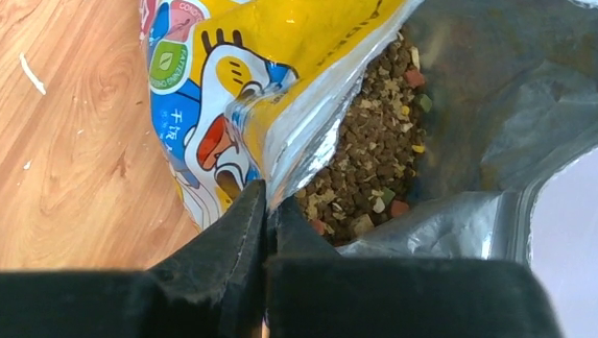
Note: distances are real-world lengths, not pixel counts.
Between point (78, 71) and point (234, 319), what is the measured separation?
342mm

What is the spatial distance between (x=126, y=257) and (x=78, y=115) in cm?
13.4

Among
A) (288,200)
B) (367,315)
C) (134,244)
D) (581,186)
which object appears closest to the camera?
(367,315)

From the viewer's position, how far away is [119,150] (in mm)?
380

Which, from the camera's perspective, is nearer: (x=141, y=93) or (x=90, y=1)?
(x=90, y=1)

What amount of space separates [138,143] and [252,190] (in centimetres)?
28.3

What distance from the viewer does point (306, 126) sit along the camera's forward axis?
0.435 feet

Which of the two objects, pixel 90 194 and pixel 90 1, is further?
pixel 90 194

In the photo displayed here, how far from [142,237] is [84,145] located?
0.098 m

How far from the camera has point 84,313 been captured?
0.106ft

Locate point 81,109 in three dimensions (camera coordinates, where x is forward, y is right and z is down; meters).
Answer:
(0.357, -0.177, -0.049)

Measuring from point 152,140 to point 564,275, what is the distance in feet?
1.729

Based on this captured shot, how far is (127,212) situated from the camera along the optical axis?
15.56 inches

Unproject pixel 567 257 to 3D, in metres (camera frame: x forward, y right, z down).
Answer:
(0.587, 0.343, 0.112)

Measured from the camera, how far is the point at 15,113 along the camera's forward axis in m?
0.335

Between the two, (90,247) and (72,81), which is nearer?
(72,81)

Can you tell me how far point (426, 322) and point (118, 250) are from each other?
40.9 centimetres

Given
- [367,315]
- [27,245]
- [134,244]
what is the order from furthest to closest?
1. [134,244]
2. [27,245]
3. [367,315]

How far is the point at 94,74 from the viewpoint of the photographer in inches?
14.01

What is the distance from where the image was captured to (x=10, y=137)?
13.26 inches

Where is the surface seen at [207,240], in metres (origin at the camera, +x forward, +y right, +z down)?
(0.097, -0.020, 0.015)

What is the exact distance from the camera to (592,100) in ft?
0.749

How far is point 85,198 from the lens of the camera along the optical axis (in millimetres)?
375
